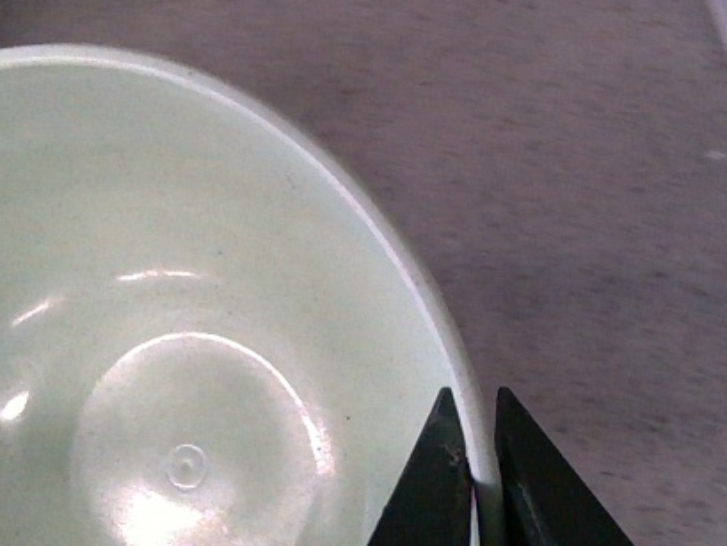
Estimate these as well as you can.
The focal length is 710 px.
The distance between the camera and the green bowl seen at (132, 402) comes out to 15.1 cm.
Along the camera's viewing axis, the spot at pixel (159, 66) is 8.6 cm out.
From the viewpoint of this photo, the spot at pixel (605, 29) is 31.8 cm away.
